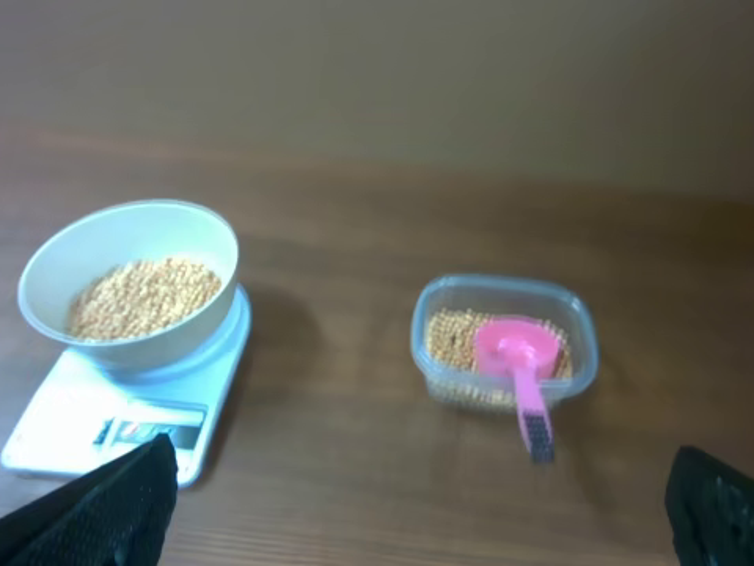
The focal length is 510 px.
> Assuming grippers parked at each side edge of the image and the closer one picks things up, will the right gripper pick up the round white bowl at (143, 228)?
no
> Should someone behind the camera, looking the same way, grab the pink plastic scoop at (517, 346) with their left or right hand to avoid reaching across their body?
right
> Is a small leftward camera yaw a good way to centre the white square scale at (95, 414)?
yes
